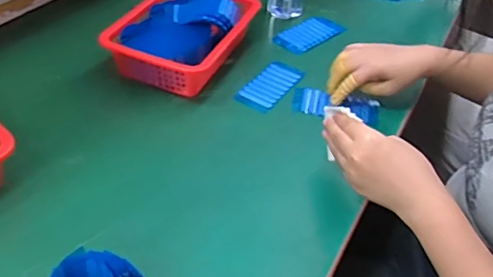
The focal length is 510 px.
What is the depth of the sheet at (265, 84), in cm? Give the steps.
Opposite edges: (247, 105), (288, 65)
Real size ≈ 8.1 cm
Size in the image = √((288 - 247)² + (105 - 65)²) = 57 px
Depth = focal length × real size / size in the image = 510 × 8.1 / 57 = 72.5 cm
